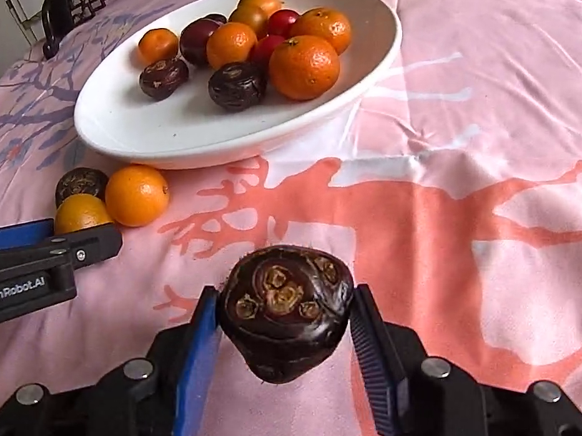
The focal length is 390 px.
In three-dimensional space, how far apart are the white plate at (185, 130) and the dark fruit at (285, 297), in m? 0.179
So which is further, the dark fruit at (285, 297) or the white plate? white plate
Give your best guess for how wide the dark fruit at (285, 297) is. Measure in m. 0.041
